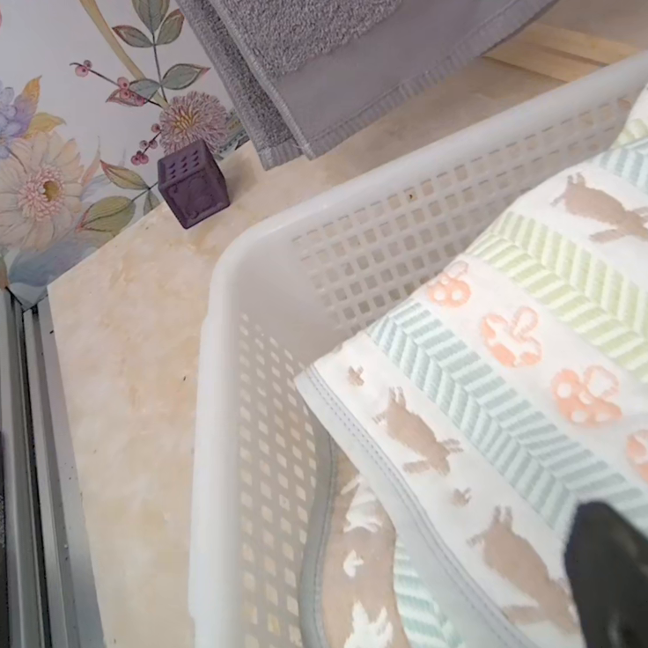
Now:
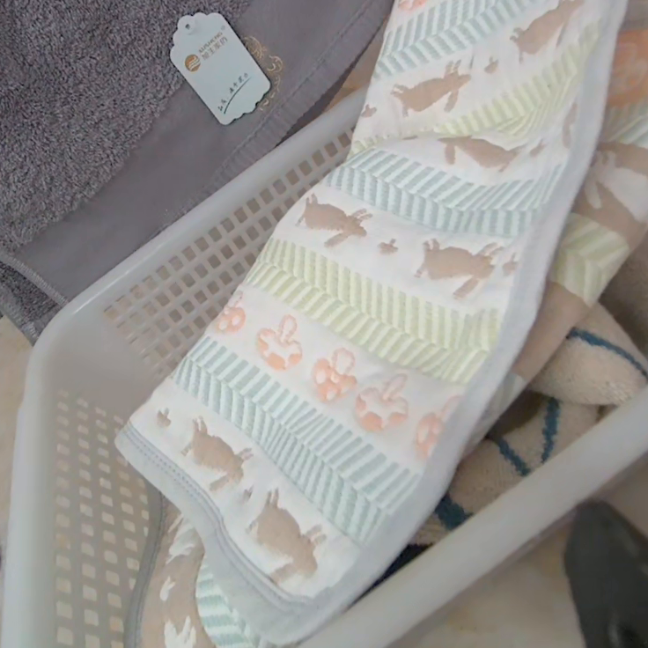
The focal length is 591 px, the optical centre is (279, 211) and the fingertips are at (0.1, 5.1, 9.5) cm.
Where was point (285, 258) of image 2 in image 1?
[531, 240]
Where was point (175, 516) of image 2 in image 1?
[350, 478]
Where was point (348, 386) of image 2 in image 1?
[607, 414]
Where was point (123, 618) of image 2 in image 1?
[296, 573]
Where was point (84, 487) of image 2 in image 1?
[262, 422]
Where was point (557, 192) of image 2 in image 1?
out of view
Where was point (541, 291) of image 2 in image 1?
out of view
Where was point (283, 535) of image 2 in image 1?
[523, 569]
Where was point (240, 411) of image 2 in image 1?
[449, 396]
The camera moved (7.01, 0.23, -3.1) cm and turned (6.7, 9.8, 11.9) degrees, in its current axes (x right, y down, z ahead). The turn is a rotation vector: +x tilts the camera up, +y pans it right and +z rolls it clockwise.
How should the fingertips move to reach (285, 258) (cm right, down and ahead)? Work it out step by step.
Match in image 1: (531, 240)
Lens distortion: small
Without the rotation = (531, 240) rotated by (-6.7, -9.8, -11.9) degrees = (428, 266)
Disparity in x = 428 − 285 = 143 px
Pixels from centre = 428 − 279 = 149 px
Depth = (focal length × move right − pixels from centre × move ahead) / disparity = (591 × 7.01 − 149 × (-3.1)) / 143 = (4142.91 − (-461.9)) / 143 = 4604.81 / 143 = 32.2 cm
Right of the camera ≈ 0.4 cm
Down from the camera ≈ 2.4 cm
Offset = (right, down, depth) − fingertips = (0.4, 2.4, 32.2) − (0.1, 5.1, 9.5) = (0.3, -2.7, 22.7) cm
Would closing now pinch that exact spot? no
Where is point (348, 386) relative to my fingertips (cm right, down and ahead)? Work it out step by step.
Match in image 1: (607, 414)
Lens distortion: small
Without the rotation = (607, 414) rotated by (-6.7, -9.8, -11.9) degrees = (535, 414)
Disparity in x = 535 − 348 = 187 px
Pixels from centre = 535 − 279 = 256 px
Depth = (focal length × move right − pixels from centre × move ahead) / disparity = (591 × 7.01 − 256 × (-3.1)) / 187 = (4142.91 − (-793.6)) / 187 = 4936.51 / 187 = 26.4 cm
Right of the camera ≈ 3.1 cm
Down from the camera ≈ 7.3 cm
Offset = (right, down, depth) − fingertips = (3.1, 7.3, 26.4) − (0.1, 5.1, 9.5) = (3.0, 2.2, 16.9) cm
Would closing now pinch that exact spot? no
